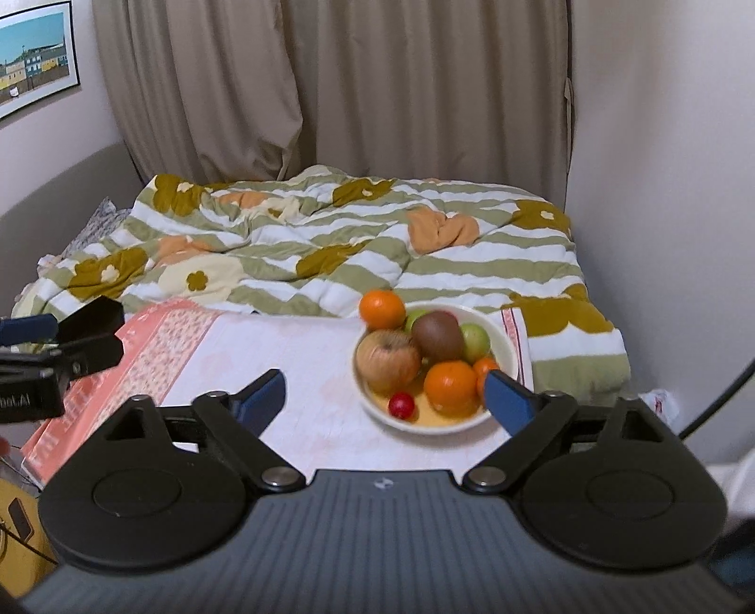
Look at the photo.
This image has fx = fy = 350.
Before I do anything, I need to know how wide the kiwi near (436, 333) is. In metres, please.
Approx. 0.050 metres.
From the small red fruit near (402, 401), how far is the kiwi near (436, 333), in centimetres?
Approx. 8.1 centimetres.
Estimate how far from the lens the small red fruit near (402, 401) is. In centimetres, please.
Approx. 36.1 centimetres.
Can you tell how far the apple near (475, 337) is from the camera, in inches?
Approx. 15.5 inches.
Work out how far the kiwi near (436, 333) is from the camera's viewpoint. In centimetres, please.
Approx. 37.4 centimetres.
